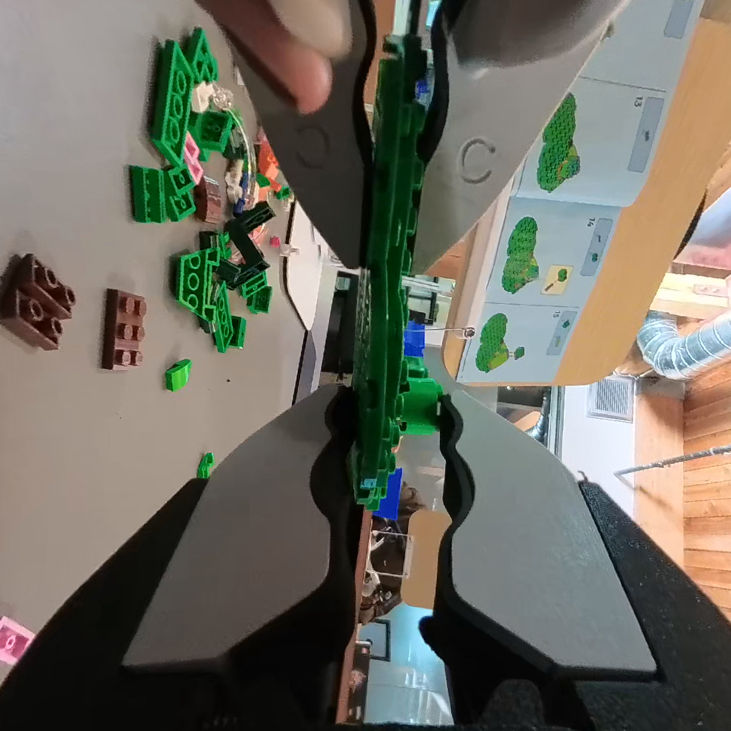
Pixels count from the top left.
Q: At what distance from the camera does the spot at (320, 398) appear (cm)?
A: 11.8 cm
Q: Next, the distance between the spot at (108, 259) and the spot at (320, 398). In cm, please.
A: 8.3 cm
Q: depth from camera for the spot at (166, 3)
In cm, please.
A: 17.6 cm
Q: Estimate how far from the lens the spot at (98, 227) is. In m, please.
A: 0.147 m
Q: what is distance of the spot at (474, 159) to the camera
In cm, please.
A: 9.8 cm
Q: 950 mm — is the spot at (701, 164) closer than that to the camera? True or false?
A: true
